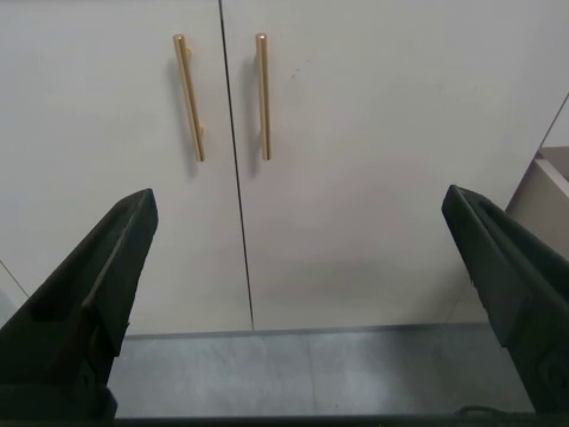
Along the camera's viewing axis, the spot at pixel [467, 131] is 46.0 centimeters out.
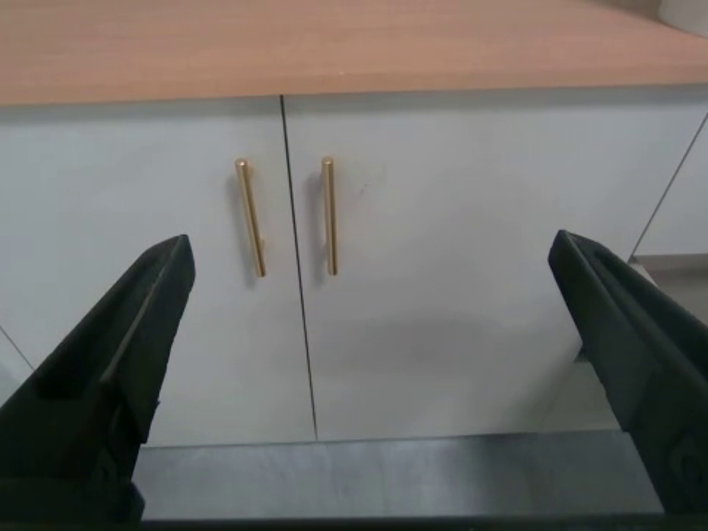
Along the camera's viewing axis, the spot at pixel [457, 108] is 41.0 centimeters out.
